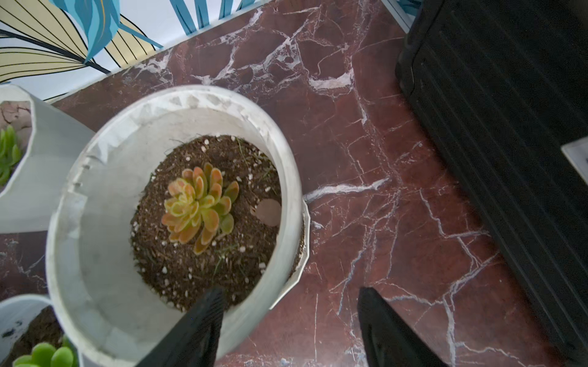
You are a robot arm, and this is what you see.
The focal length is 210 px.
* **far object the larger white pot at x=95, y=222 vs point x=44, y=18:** point x=44, y=18
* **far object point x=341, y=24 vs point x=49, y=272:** point x=341, y=24
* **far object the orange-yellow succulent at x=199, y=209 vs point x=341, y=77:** point x=341, y=77
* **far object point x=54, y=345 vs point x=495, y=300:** point x=495, y=300
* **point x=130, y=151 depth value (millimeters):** 168
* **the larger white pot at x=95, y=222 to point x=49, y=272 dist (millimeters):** 36
